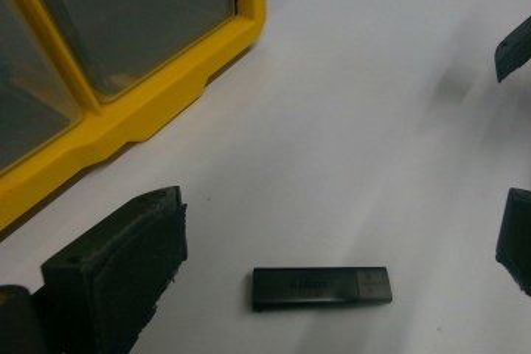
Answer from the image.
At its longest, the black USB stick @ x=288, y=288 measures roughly 0.061 metres.
